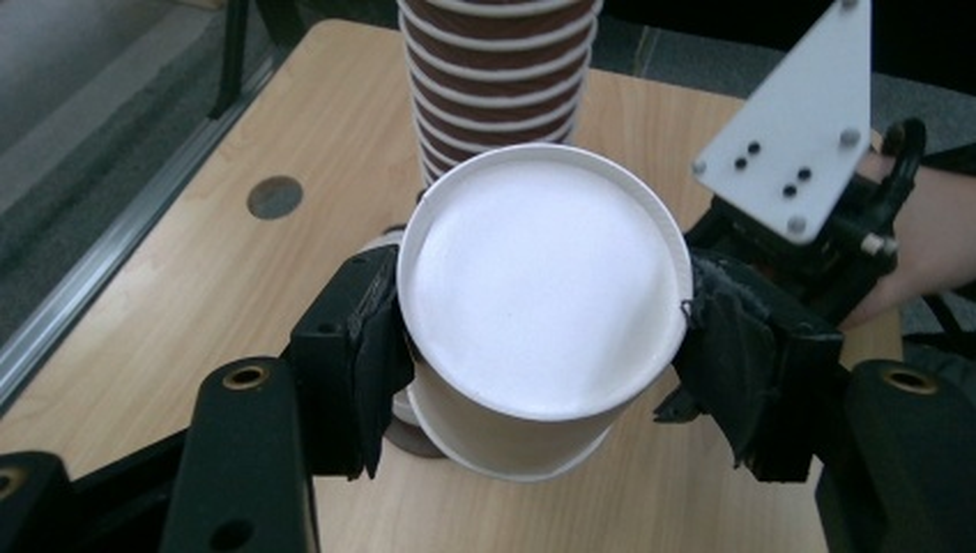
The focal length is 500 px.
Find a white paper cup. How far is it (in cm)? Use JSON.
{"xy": [544, 270], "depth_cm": 9.2}
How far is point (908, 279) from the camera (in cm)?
23.4
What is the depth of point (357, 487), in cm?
32.4
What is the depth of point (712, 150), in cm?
20.5
